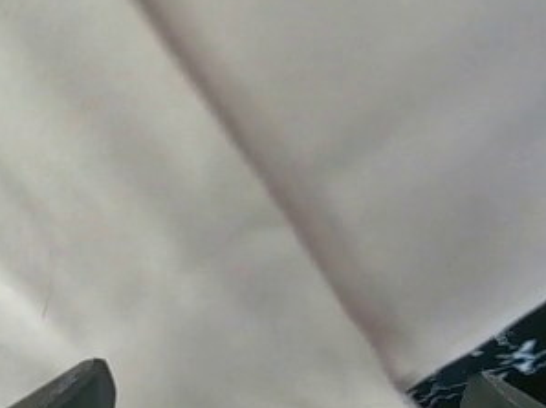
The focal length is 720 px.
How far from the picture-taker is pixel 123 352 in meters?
0.184

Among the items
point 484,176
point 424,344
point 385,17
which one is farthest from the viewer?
point 424,344

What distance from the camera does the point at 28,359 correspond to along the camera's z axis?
0.588ft

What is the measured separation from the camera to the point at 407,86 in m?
0.160

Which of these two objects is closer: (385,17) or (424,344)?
(385,17)

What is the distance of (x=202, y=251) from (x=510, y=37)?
8.4 centimetres

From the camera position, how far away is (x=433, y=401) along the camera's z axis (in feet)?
0.689

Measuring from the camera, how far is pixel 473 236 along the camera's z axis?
0.182 metres

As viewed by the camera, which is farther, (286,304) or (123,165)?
(286,304)

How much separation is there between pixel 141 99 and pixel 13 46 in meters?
0.026

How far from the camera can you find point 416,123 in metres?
0.164

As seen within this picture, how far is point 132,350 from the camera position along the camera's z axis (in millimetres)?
184

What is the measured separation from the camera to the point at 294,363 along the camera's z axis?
7.63 inches

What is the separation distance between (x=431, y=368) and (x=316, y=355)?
3.6 centimetres

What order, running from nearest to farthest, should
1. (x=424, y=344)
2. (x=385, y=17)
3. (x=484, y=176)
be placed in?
(x=385, y=17) → (x=484, y=176) → (x=424, y=344)

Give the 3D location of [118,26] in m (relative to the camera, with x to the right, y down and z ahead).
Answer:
(-0.030, -0.034, 0.145)

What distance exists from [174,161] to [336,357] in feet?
0.239

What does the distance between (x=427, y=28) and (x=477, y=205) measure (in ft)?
0.156

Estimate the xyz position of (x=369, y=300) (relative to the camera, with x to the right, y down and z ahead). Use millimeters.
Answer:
(25, 26, 187)

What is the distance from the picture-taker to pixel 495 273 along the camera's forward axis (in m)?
0.188

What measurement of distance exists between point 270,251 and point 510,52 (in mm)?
71

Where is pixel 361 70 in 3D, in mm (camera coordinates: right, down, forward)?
(19, -28, 156)

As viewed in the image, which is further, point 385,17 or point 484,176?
point 484,176
